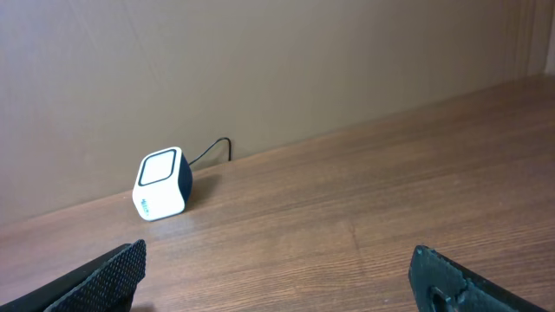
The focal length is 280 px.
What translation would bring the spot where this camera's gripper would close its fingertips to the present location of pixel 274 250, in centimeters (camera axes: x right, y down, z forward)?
(0.0, 8.7, 26.7)

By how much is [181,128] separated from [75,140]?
250 millimetres

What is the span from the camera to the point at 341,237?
34.7cm

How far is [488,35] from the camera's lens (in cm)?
54.5

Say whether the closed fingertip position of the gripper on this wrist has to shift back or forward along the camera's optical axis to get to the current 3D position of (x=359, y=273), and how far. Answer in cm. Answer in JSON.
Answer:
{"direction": "forward", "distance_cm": 20.0}

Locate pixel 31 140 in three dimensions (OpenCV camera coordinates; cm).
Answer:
(-55.3, -3.3, 63.4)

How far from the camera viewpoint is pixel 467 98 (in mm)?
576

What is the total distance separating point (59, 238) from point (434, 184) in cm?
70.0

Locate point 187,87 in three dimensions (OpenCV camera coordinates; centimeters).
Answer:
(-18.1, -14.2, 58.7)

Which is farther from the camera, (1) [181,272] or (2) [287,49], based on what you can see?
(2) [287,49]

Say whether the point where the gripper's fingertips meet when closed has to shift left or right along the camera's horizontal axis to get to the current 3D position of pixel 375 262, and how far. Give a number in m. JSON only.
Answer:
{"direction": "right", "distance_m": 0.108}

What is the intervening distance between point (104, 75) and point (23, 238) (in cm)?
41.2

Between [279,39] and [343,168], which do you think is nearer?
[343,168]

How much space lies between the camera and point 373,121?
620 mm

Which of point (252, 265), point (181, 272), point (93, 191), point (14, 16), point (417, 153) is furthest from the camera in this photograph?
point (93, 191)

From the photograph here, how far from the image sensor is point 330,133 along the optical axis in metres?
0.63

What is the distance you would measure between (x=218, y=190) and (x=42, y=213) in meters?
0.53

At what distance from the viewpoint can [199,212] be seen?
1.631ft

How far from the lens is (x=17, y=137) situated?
2.068ft

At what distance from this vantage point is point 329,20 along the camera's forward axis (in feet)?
1.75

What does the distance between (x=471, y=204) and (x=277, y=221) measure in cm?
24.5

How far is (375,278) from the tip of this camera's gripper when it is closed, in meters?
0.23

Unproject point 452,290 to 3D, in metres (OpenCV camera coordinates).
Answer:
(0.046, 0.035, 0.073)

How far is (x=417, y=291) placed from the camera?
0.295ft

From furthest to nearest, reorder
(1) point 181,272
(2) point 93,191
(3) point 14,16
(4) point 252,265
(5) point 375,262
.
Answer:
(2) point 93,191 → (3) point 14,16 → (1) point 181,272 → (4) point 252,265 → (5) point 375,262
